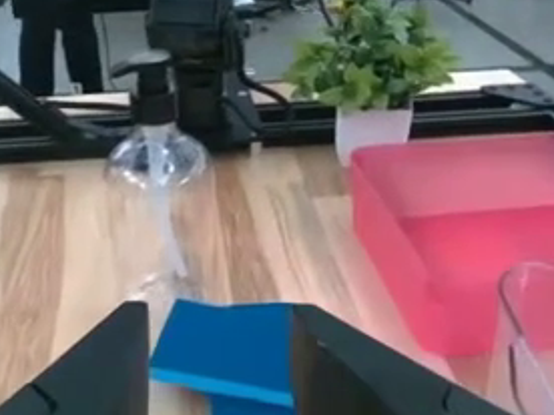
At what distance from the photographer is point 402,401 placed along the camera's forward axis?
0.07 metres

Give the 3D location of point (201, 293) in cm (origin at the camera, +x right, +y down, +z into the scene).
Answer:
(-5.9, 6.6, 49.9)

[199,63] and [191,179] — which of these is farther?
[199,63]

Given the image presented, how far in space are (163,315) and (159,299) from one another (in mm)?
19

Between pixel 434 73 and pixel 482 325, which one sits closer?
pixel 482 325

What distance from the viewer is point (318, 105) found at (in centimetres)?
73.3

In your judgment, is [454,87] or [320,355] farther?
[454,87]

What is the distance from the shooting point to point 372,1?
2.009 feet

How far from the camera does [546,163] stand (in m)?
0.62

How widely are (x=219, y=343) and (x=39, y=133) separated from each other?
0.39 m

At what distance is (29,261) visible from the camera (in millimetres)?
520

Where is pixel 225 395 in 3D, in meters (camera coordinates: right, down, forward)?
(-0.033, 0.117, 0.403)

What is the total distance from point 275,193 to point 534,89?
0.36 m

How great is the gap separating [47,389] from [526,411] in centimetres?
30.2

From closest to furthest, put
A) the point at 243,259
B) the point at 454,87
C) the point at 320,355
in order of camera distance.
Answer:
the point at 320,355, the point at 243,259, the point at 454,87

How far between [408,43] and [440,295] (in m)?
0.26

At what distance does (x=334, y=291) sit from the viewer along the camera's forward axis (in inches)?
20.14

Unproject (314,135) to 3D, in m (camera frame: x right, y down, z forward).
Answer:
(0.036, -0.077, 0.714)

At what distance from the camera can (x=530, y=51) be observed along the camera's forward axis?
3.44m

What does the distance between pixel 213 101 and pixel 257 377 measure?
1.184ft

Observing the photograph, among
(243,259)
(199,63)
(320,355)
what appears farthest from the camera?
(199,63)

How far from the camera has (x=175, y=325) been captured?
43.1cm

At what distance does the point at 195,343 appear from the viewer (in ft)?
1.38
